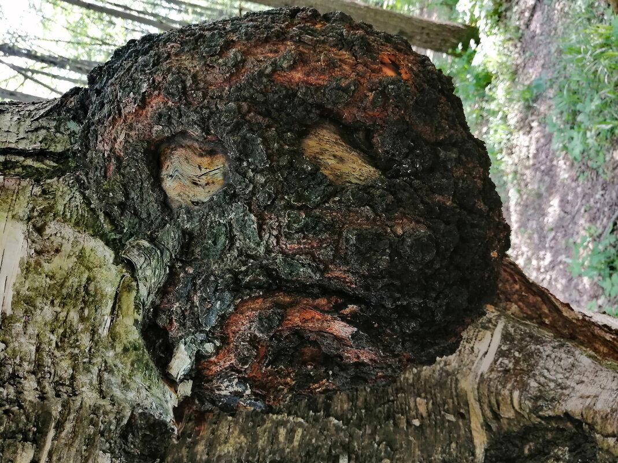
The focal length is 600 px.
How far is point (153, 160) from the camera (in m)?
0.467
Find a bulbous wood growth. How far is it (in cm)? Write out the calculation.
Location: (293, 203)
Edge pixels: (114, 54), (457, 339)
Apparent span = sqrt((457 - 114)^2 + (339 - 54)^2) = 446 px
Physical span ≈ 34.0 cm
Depth = focal length * physical span / apparent span = 600 * 34.0 / 446 = 45.7 cm
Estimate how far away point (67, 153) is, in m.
0.504
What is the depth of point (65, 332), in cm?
48.8
